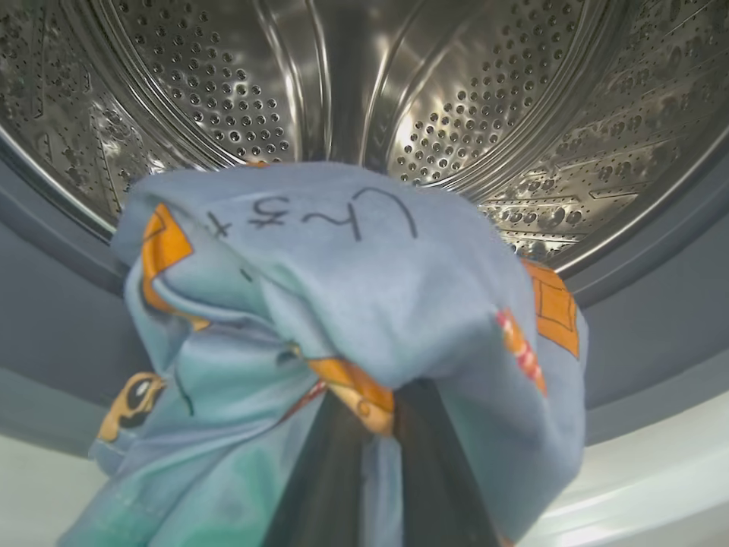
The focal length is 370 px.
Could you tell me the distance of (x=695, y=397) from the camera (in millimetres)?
111

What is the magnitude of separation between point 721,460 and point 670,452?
2.9 cm

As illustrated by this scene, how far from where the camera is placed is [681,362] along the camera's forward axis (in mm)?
117

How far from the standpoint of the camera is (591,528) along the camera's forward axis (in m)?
0.166

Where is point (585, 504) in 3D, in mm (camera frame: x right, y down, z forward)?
(98, 104, 161)

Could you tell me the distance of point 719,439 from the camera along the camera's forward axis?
0.135 m

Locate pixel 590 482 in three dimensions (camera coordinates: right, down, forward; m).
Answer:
(0.094, 0.088, 0.151)

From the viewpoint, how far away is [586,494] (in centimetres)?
15.6

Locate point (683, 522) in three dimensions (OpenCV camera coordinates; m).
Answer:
(0.143, 0.113, 0.156)

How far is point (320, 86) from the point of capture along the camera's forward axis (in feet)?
1.057

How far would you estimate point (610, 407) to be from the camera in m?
0.127

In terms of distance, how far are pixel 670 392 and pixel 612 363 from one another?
0.021 metres

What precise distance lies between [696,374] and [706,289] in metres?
0.030

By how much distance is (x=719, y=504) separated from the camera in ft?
0.491

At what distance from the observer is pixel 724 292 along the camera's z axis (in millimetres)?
115

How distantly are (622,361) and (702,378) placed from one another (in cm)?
2.4

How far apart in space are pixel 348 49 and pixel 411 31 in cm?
5.4
